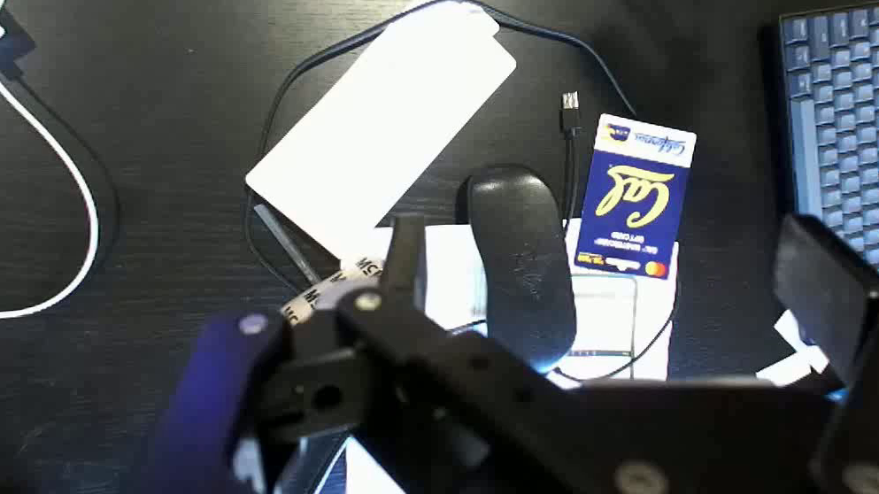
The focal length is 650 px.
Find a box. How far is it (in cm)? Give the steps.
Pixel: (383, 122)
Edges: (297, 225), (478, 8)
Span in pixels = √((478 − 297)² + (225 − 8)²) = 283 px
True span ≈ 21.9 cm
Distance from the camera = focal length × true span / span in pixels = 650 × 21.9 / 283 = 50.3 cm
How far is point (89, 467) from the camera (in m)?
0.46
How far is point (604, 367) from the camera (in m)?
0.55
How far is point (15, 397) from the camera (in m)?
0.45
